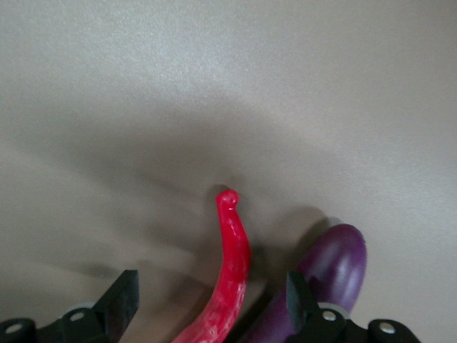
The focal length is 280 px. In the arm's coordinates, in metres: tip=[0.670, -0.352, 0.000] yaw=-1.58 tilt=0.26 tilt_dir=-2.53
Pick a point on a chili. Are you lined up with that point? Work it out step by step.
Chili: at (230, 279)
Going straight down, the gripper lands at: (213, 279)
Offset right in the picture: about 0.009 m
Offset up in the picture: about 0.003 m
Picture right, in the arm's axes = (cos(yaw), sin(yaw)) = (cos(-1.58), sin(-1.58)) = (-0.009, -1.000)
Picture up, in the arm's axes = (-sin(yaw), cos(yaw)) = (1.000, -0.009)
Move = offset right * picture right + offset up * picture up = 0.009 * (-0.009, -1.000) + 0.003 * (1.000, -0.009) = (0.003, -0.009) m
Goal = tip + move = (0.670, -0.352) + (0.003, -0.009) = (0.673, -0.361) m
Length of the move = sqrt(0.003^2 + (-0.009)^2) = 0.009 m
Lined up (within 0.02 m)? 0.009 < 0.02, so yes
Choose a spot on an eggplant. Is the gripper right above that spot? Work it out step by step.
Eggplant: at (334, 263)
Going straight down, the gripper lands at: (213, 279)
Offset right in the picture: about 0.065 m
Offset up in the picture: about 0.017 m
Picture right, in the arm's axes = (cos(yaw), sin(yaw)) = (cos(-1.58), sin(-1.58)) = (-0.009, -1.000)
Picture up, in the arm's axes = (-sin(yaw), cos(yaw)) = (1.000, -0.009)
Move = offset right * picture right + offset up * picture up = 0.065 * (-0.009, -1.000) + 0.017 * (1.000, -0.009) = (0.016, -0.065) m
Goal = tip + move = (0.670, -0.352) + (0.016, -0.065) = (0.686, -0.417) m
Length of the move = sqrt(0.016^2 + (-0.065)^2) = 0.067 m
Lined up (within 0.02 m)? 0.067 >= 0.02, so no
